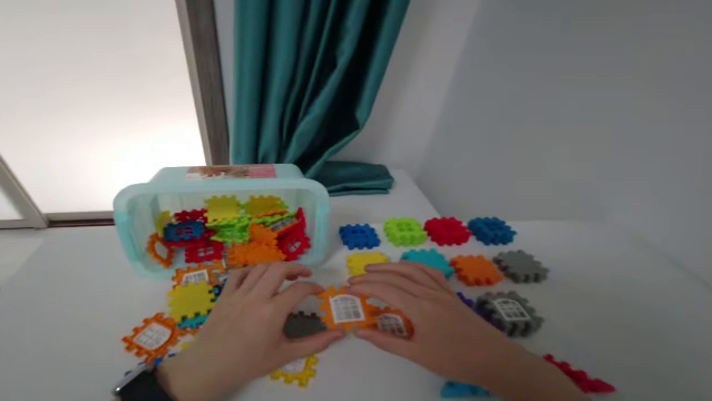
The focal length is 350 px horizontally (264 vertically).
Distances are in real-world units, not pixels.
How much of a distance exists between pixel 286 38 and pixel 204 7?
247 mm

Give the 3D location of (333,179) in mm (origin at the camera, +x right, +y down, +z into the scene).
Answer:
(-78, -89, 1121)

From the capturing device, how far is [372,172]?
3.672 ft

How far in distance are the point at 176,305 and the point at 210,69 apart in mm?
801

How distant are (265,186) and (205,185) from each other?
0.245 ft

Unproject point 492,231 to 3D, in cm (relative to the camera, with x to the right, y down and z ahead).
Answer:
(20.1, 5.9, 59.2)

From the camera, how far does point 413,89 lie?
106.3 cm

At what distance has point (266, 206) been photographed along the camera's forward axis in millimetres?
515

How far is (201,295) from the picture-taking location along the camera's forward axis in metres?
0.403

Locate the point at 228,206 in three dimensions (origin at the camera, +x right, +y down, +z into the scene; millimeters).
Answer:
(-186, 14, 489)

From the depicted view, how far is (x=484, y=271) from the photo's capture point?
1.692 ft

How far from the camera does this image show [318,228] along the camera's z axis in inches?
17.00

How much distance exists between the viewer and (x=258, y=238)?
0.488 meters

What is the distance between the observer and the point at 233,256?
0.455 meters

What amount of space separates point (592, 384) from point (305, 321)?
0.283m

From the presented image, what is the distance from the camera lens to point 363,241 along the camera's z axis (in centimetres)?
52.9

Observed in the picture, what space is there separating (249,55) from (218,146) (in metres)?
0.442

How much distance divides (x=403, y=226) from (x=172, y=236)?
33.5 cm
